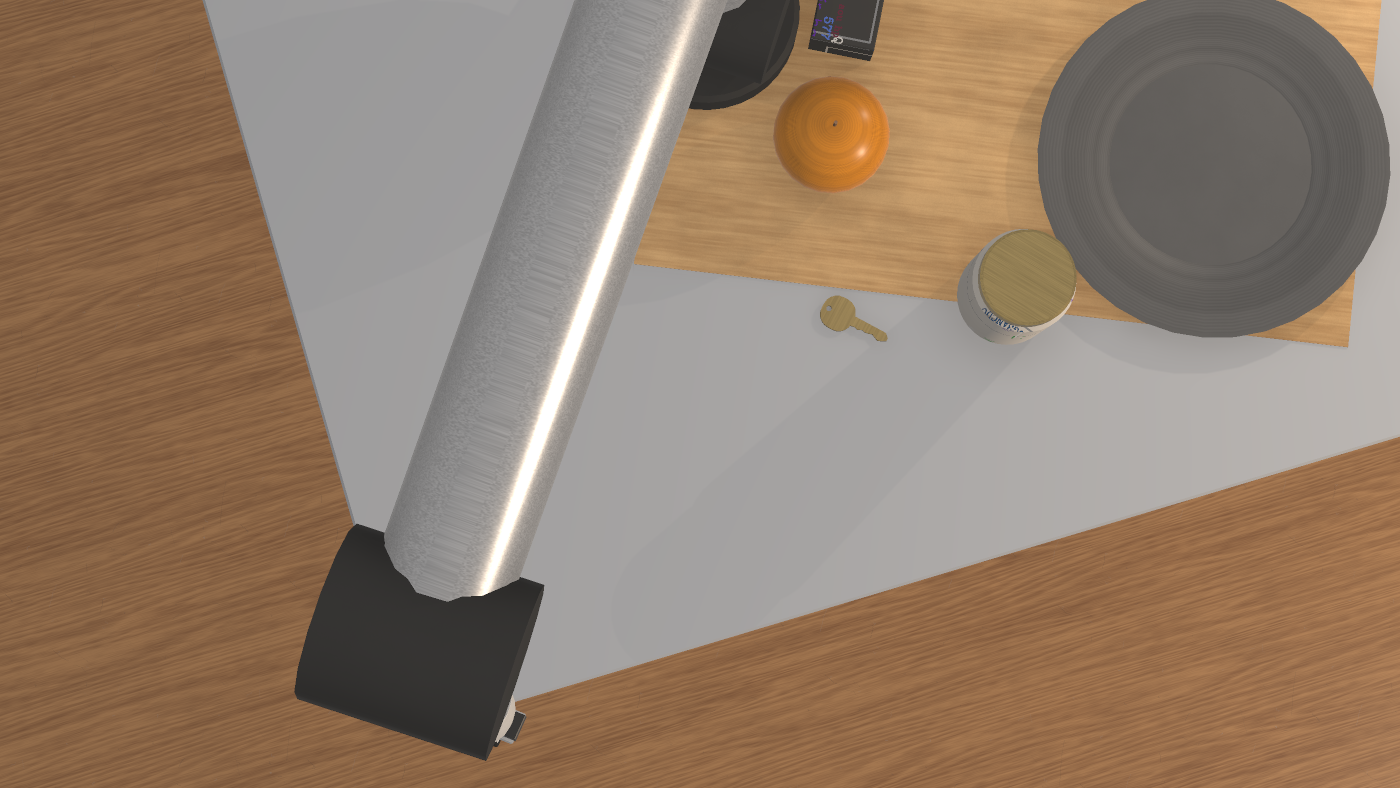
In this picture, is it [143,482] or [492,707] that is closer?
[492,707]

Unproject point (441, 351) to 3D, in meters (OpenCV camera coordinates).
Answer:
(-0.185, -0.030, 1.740)

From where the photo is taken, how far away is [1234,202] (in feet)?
5.738

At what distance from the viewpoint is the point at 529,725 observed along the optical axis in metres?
2.483

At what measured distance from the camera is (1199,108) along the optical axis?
1754 millimetres

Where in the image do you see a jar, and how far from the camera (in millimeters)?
(1017, 286), 1630 millimeters

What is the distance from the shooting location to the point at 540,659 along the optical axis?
5.657ft

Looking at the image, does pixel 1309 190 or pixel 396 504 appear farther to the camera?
pixel 1309 190

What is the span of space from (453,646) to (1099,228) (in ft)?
2.160

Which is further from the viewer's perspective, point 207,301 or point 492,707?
point 207,301

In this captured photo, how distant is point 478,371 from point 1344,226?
73.4 cm

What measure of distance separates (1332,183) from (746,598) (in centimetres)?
51.7

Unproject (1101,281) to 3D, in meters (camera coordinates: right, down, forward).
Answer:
(0.287, -0.080, 1.733)

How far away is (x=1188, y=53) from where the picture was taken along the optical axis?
175.4 centimetres

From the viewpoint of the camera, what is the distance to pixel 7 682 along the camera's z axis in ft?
8.137

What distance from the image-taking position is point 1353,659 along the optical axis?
2498 millimetres

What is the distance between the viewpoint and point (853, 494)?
5.694ft

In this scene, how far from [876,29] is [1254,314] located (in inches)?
13.32
